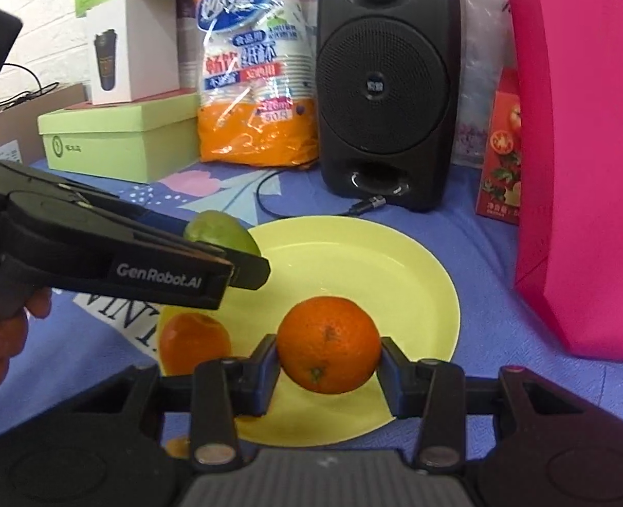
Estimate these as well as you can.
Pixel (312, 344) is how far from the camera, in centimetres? Somewhere near 11.3cm.
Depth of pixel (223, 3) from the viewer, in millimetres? It's 374mm away.
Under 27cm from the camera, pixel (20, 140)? Nope
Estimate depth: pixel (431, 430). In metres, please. Looks like 0.064m.
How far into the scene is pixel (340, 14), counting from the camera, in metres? It's 0.291m away.
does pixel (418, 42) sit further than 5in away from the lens Yep
